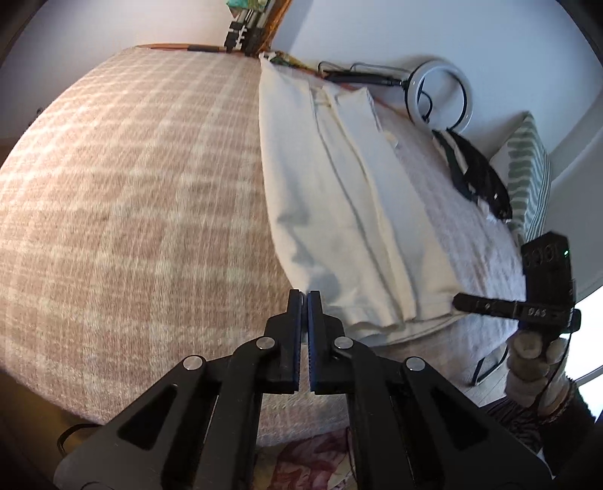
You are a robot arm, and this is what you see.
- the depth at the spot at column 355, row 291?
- 17.9cm
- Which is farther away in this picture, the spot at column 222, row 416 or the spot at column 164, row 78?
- the spot at column 164, row 78
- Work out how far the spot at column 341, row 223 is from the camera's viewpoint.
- 21.2cm
